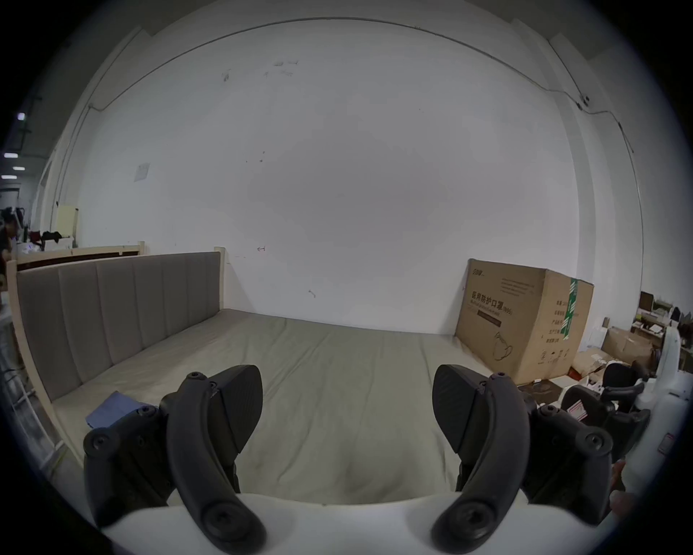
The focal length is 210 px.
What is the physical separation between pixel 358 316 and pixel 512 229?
1.216 m

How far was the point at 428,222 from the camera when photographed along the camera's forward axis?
3.629ft

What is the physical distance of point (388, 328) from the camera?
119.1 cm

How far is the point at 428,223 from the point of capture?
1.107 m

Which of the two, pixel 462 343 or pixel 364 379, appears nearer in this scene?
pixel 364 379

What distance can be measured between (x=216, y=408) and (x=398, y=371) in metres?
0.775

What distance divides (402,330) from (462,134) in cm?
136.3

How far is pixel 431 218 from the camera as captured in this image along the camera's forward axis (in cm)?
110.3

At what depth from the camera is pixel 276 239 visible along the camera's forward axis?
112.1 cm

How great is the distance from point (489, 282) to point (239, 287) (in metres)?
1.432

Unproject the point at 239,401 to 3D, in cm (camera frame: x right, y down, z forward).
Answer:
(-4.9, 5.6, 7.4)

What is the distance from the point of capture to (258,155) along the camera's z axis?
1047 mm

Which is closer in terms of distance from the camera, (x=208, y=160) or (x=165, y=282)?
(x=165, y=282)

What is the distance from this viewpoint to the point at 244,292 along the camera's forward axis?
115.9 centimetres

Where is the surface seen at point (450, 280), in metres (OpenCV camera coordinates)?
(0.632, 0.015, 1.153)

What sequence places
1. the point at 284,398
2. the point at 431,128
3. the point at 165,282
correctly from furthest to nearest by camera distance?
the point at 431,128, the point at 165,282, the point at 284,398

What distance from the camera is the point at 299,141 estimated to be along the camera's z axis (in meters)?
1.039

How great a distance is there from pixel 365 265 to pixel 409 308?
37.4 cm

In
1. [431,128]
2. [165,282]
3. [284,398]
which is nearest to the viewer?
[284,398]

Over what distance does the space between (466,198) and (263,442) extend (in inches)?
57.74

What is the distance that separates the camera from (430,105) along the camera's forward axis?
987 mm

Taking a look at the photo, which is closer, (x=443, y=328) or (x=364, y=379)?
(x=364, y=379)

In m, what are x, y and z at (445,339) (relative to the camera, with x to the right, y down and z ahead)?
(0.583, 0.361, 1.093)
